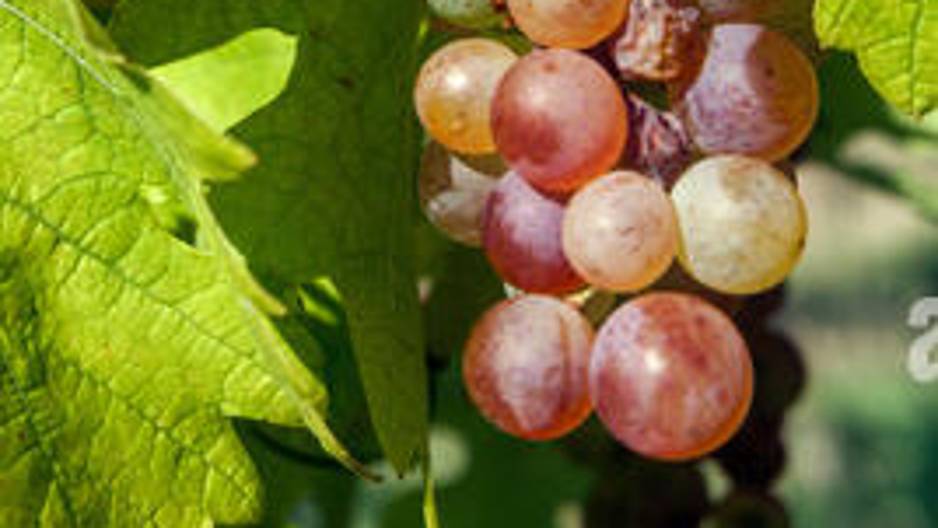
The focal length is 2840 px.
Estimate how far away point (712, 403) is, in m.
0.294
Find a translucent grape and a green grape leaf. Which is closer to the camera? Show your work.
Translucent grape: at (670, 375), depth ≈ 29.4 cm
Green grape leaf: at (306, 124), depth ≈ 33.9 cm
Comparison: 29.4 < 33.9
Closer to the camera: translucent grape
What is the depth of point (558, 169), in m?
0.299
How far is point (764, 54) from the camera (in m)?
0.304
